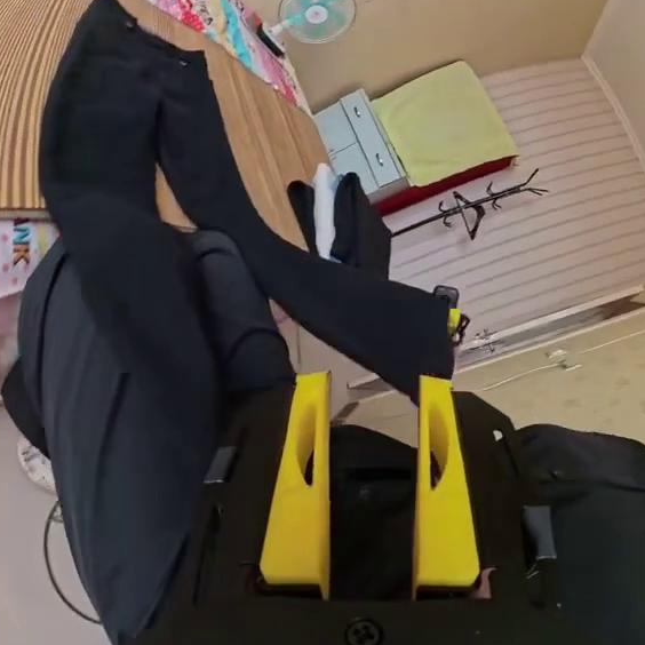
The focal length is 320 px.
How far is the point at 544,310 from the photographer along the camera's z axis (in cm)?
233.8

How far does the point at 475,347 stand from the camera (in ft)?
6.526

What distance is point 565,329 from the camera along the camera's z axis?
169.1 centimetres

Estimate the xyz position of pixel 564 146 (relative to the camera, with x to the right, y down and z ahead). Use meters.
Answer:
(1.997, -1.682, 2.132)

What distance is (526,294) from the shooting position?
2.393 m

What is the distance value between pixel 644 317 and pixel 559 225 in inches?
49.19

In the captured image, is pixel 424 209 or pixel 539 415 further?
pixel 424 209

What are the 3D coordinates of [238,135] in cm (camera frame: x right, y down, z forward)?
(-24.0, -51.1, 81.2)

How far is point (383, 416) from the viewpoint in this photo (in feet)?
5.558

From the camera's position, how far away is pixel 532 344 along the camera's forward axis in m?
1.725

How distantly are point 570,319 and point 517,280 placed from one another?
766 millimetres

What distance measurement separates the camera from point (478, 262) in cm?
252.0

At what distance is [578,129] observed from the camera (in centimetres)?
205.8

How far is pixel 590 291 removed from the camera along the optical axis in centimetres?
217.0

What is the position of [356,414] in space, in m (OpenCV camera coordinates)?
(0.200, 0.560, 1.907)

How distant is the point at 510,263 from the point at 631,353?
62.85 inches

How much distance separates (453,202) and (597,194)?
133.5 cm

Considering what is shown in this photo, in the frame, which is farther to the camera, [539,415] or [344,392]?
[344,392]

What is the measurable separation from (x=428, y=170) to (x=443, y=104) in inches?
24.15

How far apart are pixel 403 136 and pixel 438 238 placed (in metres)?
0.902
